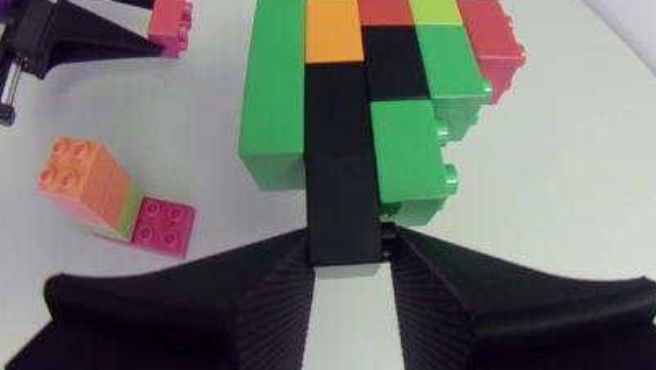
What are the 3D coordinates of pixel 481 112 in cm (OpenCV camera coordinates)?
(12.4, -5.7, 27.9)

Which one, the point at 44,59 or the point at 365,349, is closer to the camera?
the point at 44,59

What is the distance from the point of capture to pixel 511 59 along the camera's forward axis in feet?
0.398

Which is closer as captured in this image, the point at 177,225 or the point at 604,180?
the point at 177,225

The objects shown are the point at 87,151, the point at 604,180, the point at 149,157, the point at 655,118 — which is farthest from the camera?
the point at 655,118

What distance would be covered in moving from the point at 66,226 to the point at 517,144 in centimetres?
33.7

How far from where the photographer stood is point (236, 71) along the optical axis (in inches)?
10.74

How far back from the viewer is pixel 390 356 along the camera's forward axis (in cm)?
19.3

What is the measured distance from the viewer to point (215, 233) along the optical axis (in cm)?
21.6

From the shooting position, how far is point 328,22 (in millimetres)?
127

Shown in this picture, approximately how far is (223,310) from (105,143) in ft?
0.787

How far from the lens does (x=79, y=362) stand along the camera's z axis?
43 millimetres

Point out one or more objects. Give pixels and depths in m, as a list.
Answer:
- assembly (404, 74): 0.119 m

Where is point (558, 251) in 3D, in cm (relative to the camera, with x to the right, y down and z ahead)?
(16.3, 5.3, 22.9)

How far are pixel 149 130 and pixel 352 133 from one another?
0.186 meters

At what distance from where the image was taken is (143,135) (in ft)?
0.787

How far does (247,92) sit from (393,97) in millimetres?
49

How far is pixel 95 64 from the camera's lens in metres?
0.264
